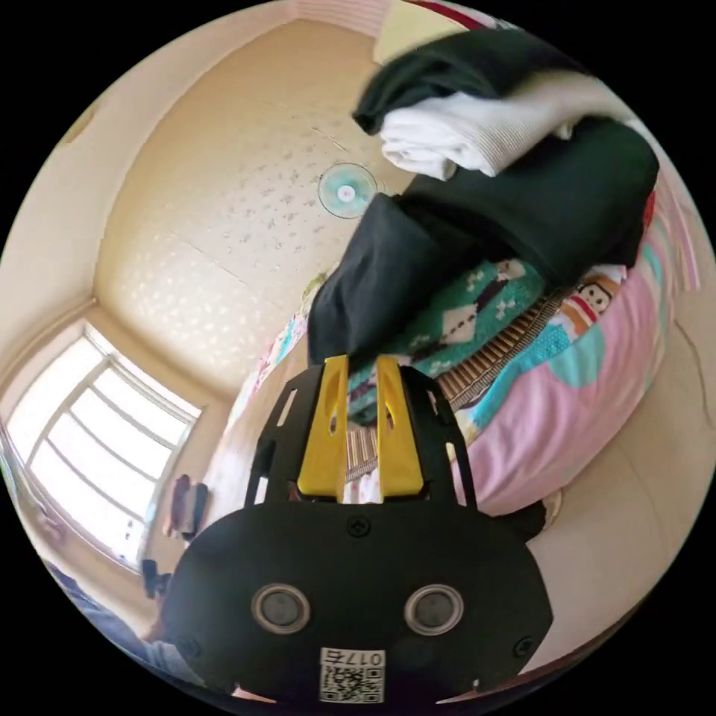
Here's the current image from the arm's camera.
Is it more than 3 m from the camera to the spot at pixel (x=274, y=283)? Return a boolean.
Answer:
False
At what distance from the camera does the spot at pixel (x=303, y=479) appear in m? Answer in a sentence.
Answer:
From the viewpoint of this photo, the spot at pixel (x=303, y=479) is 0.06 m away.
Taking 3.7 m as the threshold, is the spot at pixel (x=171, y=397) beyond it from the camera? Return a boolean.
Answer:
False
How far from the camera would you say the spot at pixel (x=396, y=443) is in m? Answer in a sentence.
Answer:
From the lens, the spot at pixel (x=396, y=443) is about 0.07 m away.
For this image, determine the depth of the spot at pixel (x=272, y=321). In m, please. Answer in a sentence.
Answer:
The spot at pixel (x=272, y=321) lies at roughly 1.71 m from the camera.
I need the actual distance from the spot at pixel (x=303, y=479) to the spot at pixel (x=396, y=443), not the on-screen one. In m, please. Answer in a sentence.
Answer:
The actual distance between the spot at pixel (x=303, y=479) and the spot at pixel (x=396, y=443) is close to 0.03 m.
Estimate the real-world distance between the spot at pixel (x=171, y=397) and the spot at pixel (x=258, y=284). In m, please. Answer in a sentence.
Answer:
Between the spot at pixel (x=171, y=397) and the spot at pixel (x=258, y=284), the distance is 1.59 m.
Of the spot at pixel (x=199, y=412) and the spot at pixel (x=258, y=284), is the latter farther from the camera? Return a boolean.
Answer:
False
